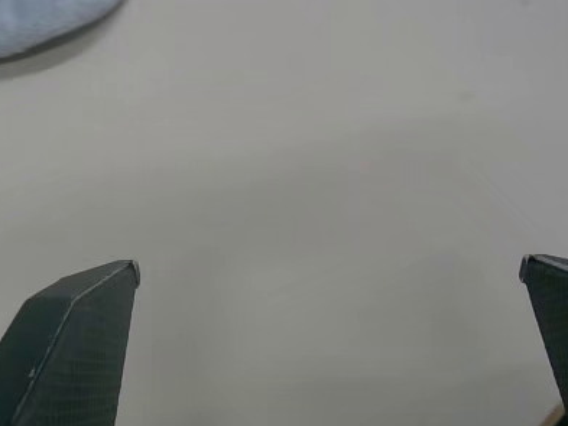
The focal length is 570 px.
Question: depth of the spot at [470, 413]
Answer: roughly 0.111 m

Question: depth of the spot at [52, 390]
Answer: roughly 0.063 m

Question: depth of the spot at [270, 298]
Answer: roughly 0.131 m

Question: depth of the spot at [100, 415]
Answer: roughly 0.077 m

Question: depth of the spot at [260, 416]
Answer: roughly 0.117 m

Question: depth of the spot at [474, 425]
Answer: roughly 0.111 m

